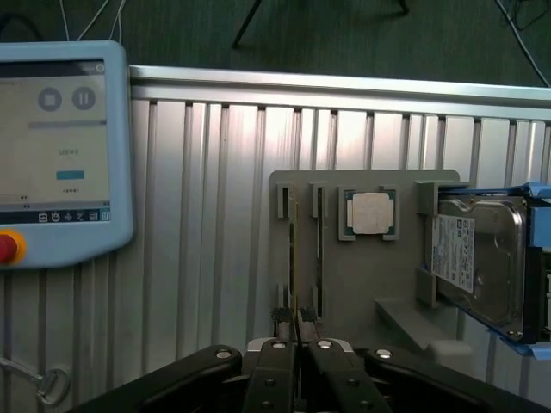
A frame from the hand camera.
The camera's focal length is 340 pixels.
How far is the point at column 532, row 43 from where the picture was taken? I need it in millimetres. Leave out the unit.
1190

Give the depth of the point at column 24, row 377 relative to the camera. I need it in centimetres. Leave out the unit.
38

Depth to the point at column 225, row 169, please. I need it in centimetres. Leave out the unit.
38

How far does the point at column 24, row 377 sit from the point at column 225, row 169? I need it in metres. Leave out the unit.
0.33

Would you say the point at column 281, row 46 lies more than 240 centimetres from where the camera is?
no

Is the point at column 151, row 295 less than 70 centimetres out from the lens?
yes

